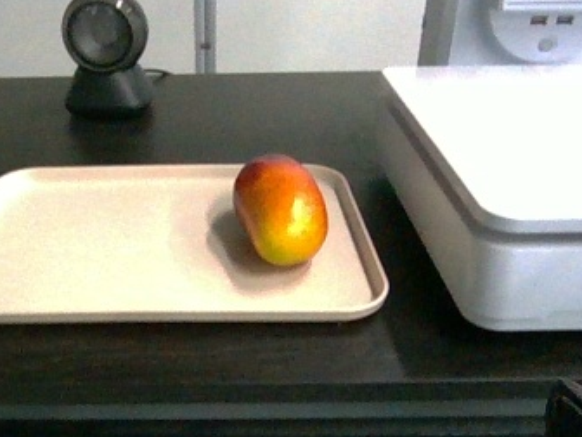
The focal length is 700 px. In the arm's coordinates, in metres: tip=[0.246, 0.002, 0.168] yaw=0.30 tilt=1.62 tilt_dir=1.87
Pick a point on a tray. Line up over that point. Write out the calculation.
Tray: pixel (66, 241)
Going straight down, the gripper lands: below the image
Offset right in the image ≈ -0.109 m
Offset up in the image ≈ 0.391 m
Image right, in the arm's axes = (cos(yaw), sin(yaw)) = (cos(0.30), sin(0.30)) = (0.955, 0.296)
Image up, in the arm's axes = (-sin(yaw), cos(yaw)) = (-0.296, 0.955)
Move = offset right × image right + offset up × image up = -0.109 × (0.955, 0.296) + 0.391 × (-0.296, 0.955) = (-0.220, 0.341) m
Goal = tip + move = (0.246, 0.002) + (-0.220, 0.341) = (0.026, 0.343) m
Length of the move = √((-0.220)² + 0.341²) = 0.406 m
Lined up before the move (within 0.02 m)? 0.406 ≥ 0.02, so no
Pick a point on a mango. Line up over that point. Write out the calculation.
Mango: pixel (278, 196)
Going straight down, the gripper lands: below the image
Offset right in the image ≈ 0.044 m
Offset up in the image ≈ 0.357 m
Image right, in the arm's axes = (cos(yaw), sin(yaw)) = (cos(0.30), sin(0.30)) = (0.955, 0.296)
Image up, in the arm's axes = (-sin(yaw), cos(yaw)) = (-0.296, 0.955)
Move = offset right × image right + offset up × image up = 0.044 × (0.955, 0.296) + 0.357 × (-0.296, 0.955) = (-0.064, 0.354) m
Goal = tip + move = (0.246, 0.002) + (-0.064, 0.354) = (0.182, 0.356) m
Length of the move = √((-0.064)² + 0.354²) = 0.360 m
Lined up before the move (within 0.02 m)? 0.360 ≥ 0.02, so no
